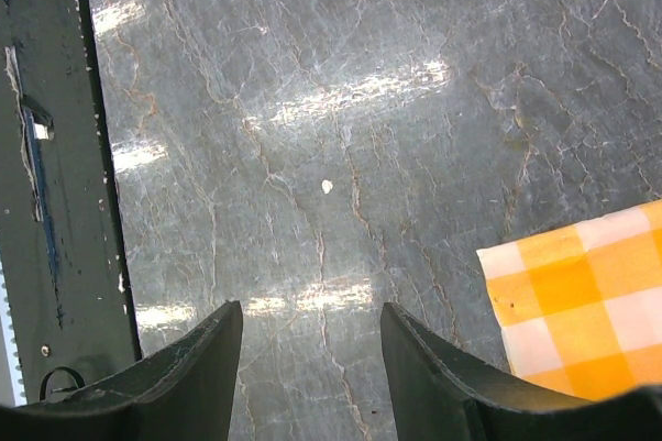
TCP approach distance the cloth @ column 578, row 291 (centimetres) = 3
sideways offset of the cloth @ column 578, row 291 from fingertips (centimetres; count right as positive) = +12
